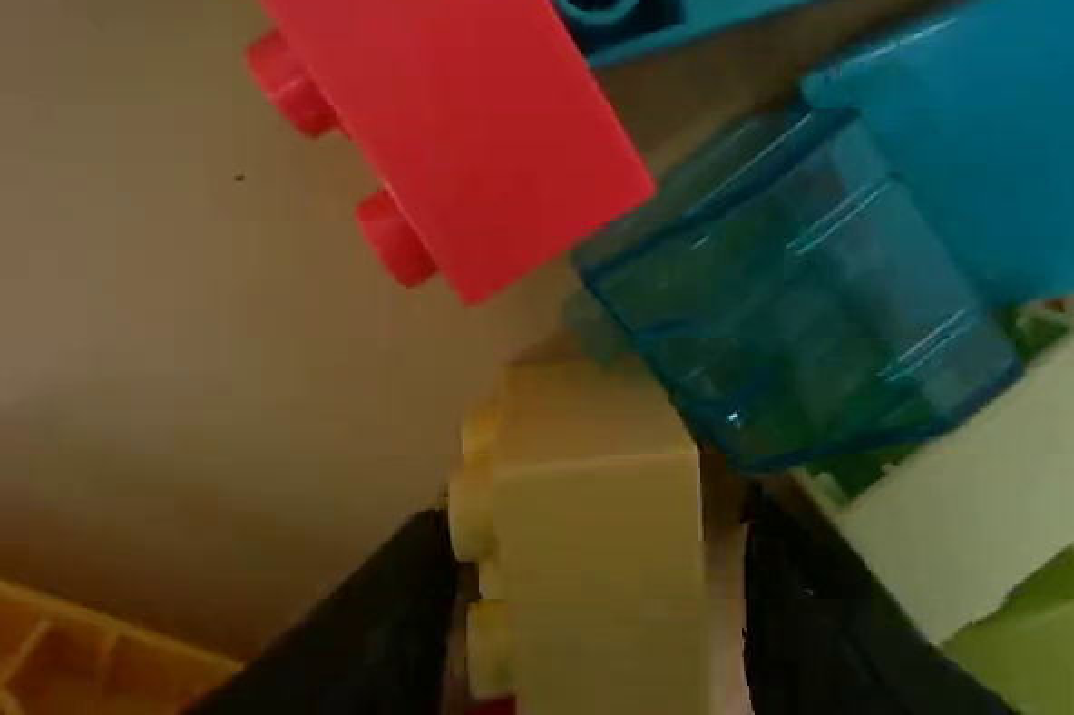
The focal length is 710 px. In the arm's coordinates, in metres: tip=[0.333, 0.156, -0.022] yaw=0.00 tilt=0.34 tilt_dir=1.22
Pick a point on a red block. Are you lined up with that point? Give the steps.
Red block: at (454, 62)
Where the gripper would land: (599, 543)
Offset right in the picture: about -0.015 m
Offset up in the picture: about 0.057 m
Picture right, in the arm's axes = (cos(yaw), sin(yaw)) = (cos(0.00), sin(0.00)) = (1.000, 0.000)
Picture up, in the arm's axes = (-sin(yaw), cos(yaw)) = (0.000, 1.000)
Move = offset right * picture right + offset up * picture up = -0.015 * (1.000, 0.000) + 0.057 * (0.000, 1.000) = (-0.015, 0.057) m
Goal = tip + move = (0.333, 0.156) + (-0.015, 0.057) = (0.318, 0.213) m
Length of the move = sqrt((-0.015)^2 + 0.057^2) = 0.059 m
Lined up (within 0.02 m)? 0.059 >= 0.02, so no
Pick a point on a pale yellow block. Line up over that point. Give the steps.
Pale yellow block: at (597, 572)
Where the gripper would land: (599, 543)
Offset right in the picture: about -0.004 m
Offset up in the picture: about 0.013 m, after correcting for the viewing angle (in raw pixels, the point is below the landing spot)
Picture right, in the arm's axes = (cos(yaw), sin(yaw)) = (cos(0.00), sin(0.00)) = (1.000, 0.000)
Picture up, in the arm's axes = (-sin(yaw), cos(yaw)) = (0.000, 1.000)
Move = offset right * picture right + offset up * picture up = -0.004 * (1.000, 0.000) + 0.013 * (0.000, 1.000) = (-0.004, 0.013) m
Goal = tip + move = (0.333, 0.156) + (-0.004, 0.013) = (0.329, 0.169) m
Length of the move = sqrt((-0.004)^2 + 0.013^2) = 0.014 m
Lined up to begin with (within 0.02 m)? 0.014 < 0.02, so yes
